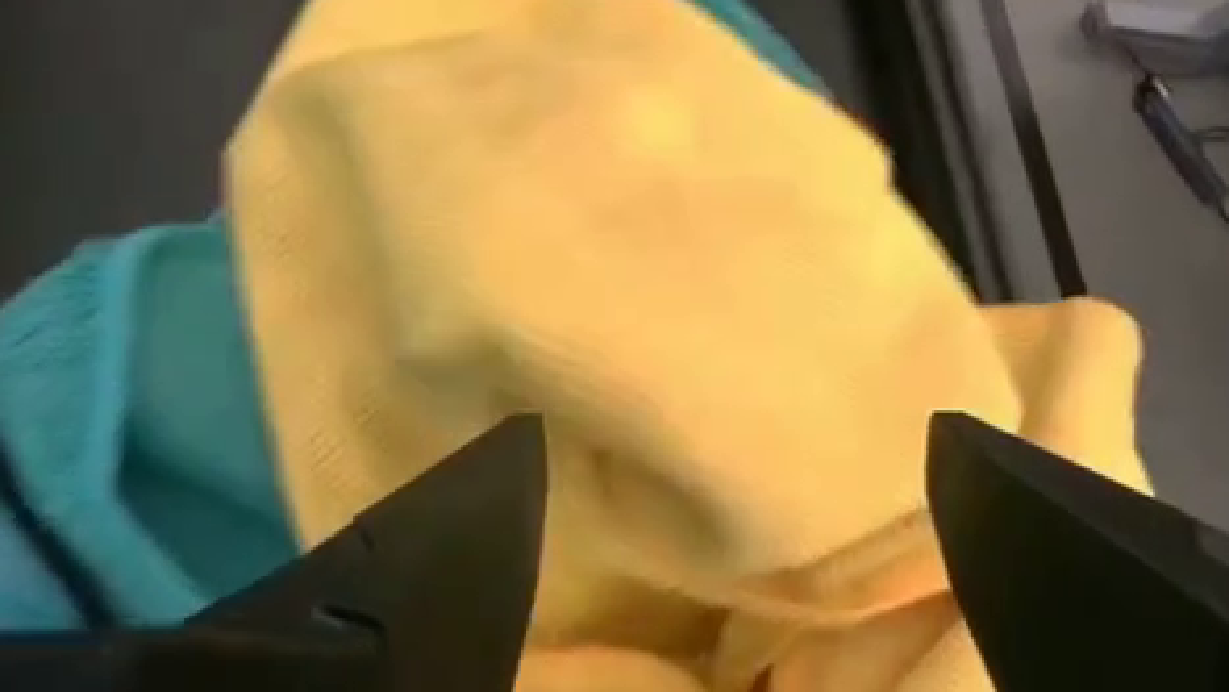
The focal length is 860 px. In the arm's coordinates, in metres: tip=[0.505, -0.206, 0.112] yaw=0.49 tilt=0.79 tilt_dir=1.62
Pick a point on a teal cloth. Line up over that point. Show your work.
Teal cloth: pixel (119, 438)
Where the gripper would land: (679, 459)
Gap right in the image ~ -0.079 m
Gap up in the image ~ 0.006 m
Image right, in the arm's axes = (cos(yaw), sin(yaw)) = (cos(0.49), sin(0.49)) = (0.882, 0.471)
Image up, in the arm's axes = (-sin(yaw), cos(yaw)) = (-0.471, 0.882)
Move = gap right * image right + gap up * image up = -0.079 * (0.882, 0.471) + 0.006 * (-0.471, 0.882) = (-0.073, -0.032) m
New position = tip + move = (0.505, -0.206) + (-0.073, -0.032) = (0.432, -0.238) m
Length of the move = sqrt((-0.073)**2 + (-0.032)**2) = 0.080 m
Lined up to begin with (within 0.02 m)? 0.080 >= 0.02, so no
